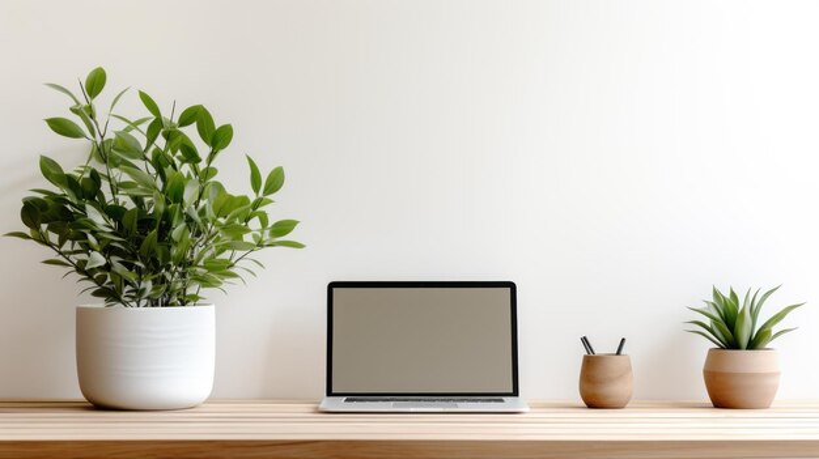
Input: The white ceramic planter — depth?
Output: 2.07 metres.
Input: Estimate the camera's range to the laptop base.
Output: 2.08 metres.
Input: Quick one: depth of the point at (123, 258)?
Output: 2.11 metres.
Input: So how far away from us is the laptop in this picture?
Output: 2.20 metres.
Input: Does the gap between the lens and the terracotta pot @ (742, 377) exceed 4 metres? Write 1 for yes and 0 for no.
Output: 0
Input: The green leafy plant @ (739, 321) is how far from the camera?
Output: 2.18 metres.
